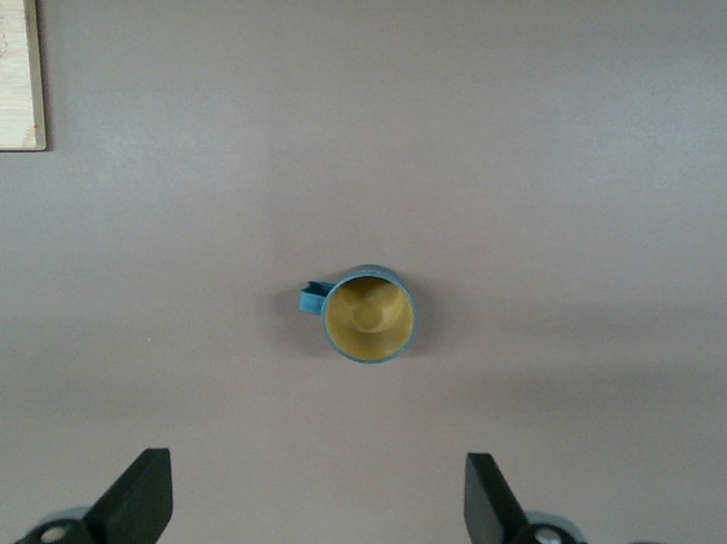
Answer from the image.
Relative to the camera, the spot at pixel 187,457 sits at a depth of 55.8cm.
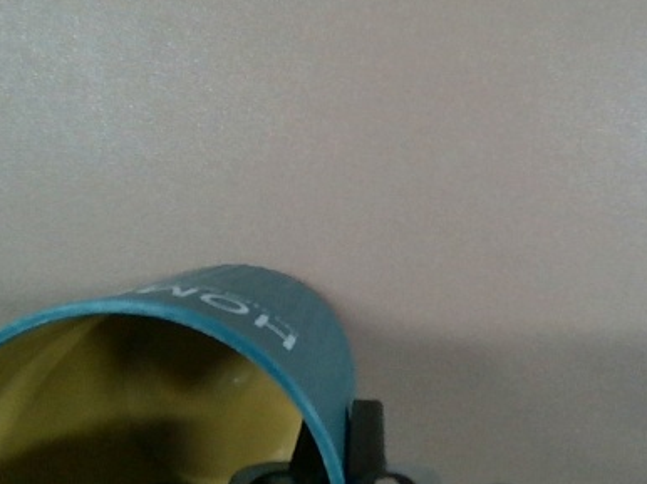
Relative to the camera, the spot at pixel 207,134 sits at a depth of 21.1cm.
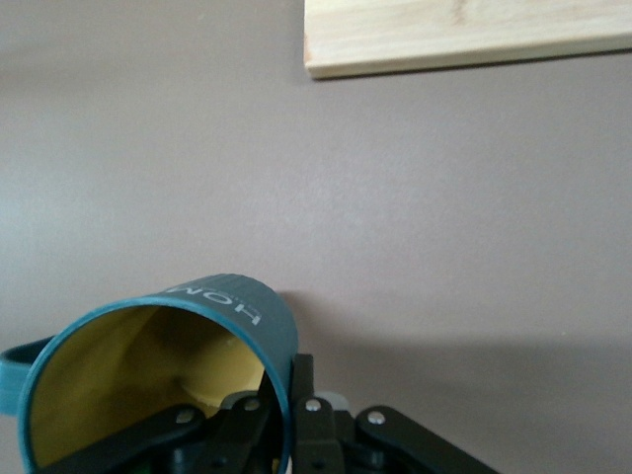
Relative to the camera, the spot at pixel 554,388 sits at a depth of 21.7cm.
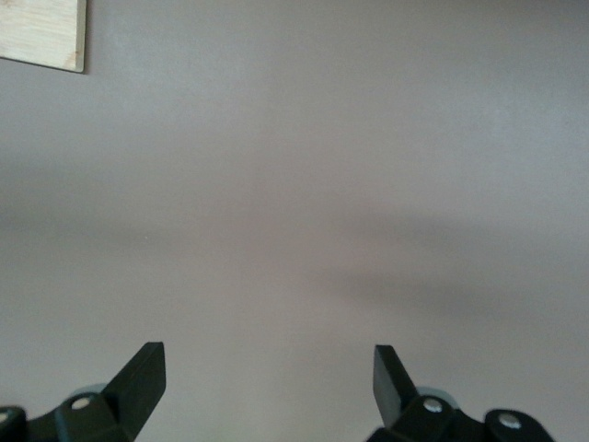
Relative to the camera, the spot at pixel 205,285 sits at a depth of 51.5cm.
